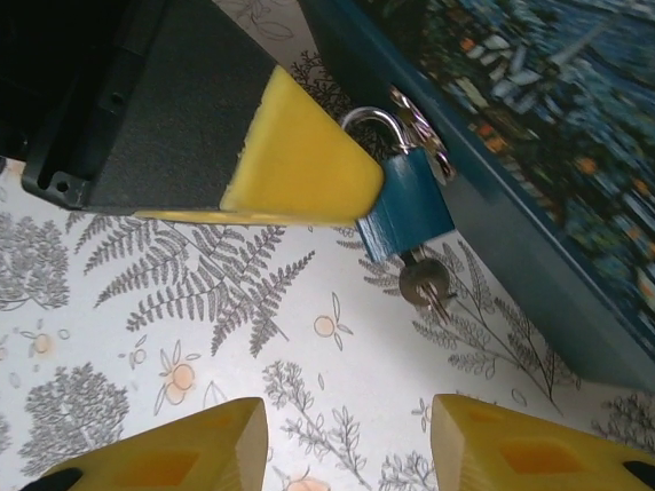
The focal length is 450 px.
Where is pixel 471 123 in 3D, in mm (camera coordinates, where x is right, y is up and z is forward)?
(30, 26, 92)

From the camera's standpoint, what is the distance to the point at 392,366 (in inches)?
6.59

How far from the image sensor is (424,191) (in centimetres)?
11.8

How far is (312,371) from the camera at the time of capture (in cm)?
17.6

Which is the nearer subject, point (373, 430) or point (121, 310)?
point (373, 430)

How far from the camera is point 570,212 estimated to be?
0.08 meters

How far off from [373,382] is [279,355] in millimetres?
40

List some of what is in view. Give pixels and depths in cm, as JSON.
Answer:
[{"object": "blue-and-yellow painted square box", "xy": [569, 144], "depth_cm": 8.5}, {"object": "small teal-blue metal padlock", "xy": [408, 207], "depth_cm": 11.7}]

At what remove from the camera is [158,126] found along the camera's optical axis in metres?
0.11

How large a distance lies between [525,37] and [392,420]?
13.1 cm

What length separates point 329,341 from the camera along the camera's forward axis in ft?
0.58

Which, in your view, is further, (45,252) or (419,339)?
(45,252)

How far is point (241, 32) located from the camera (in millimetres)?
107

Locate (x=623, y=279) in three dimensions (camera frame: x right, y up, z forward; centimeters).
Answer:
(5.3, -0.6, 7.7)

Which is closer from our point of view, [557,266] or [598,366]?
[557,266]

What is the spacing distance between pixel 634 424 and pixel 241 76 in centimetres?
15.9

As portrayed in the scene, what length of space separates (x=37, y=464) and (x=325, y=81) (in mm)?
218

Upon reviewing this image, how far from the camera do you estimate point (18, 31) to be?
10.1cm
